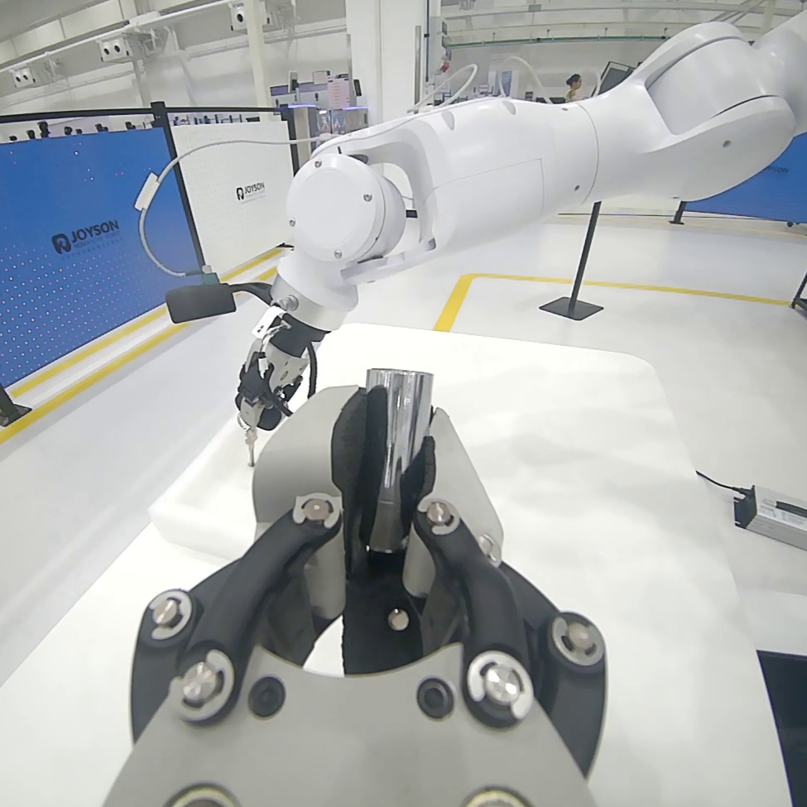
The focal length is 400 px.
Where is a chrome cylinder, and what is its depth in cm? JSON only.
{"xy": [406, 389], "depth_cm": 11.3}
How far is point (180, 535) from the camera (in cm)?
41.3
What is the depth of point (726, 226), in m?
3.856
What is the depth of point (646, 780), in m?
0.248
